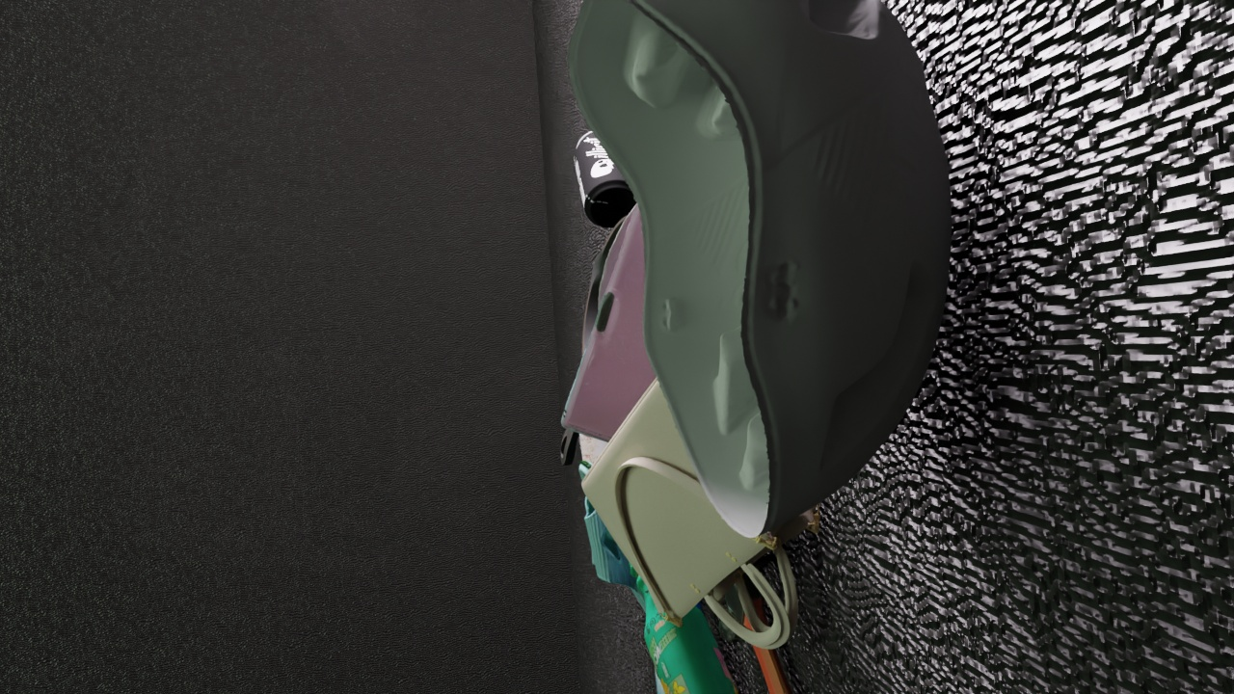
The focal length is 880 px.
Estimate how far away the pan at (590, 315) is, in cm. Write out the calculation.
Opposite edges: (612, 229), (565, 465)
True size ≈ 30.7 cm
Size in pixels = √((612 - 565)² + (465 - 229)²) = 241 px
Depth = focal length · true size / size in pixels = 880 · 30.7 / 241 = 112.1 cm
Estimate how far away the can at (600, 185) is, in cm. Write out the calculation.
Opposite edges: (577, 141), (623, 217)
True size ≈ 12.5 cm
Size in pixels = √((623 - 577)² + (217 - 141)²) = 89 px
Depth = focal length · true size / size in pixels = 880 · 12.5 / 89 = 123.6 cm
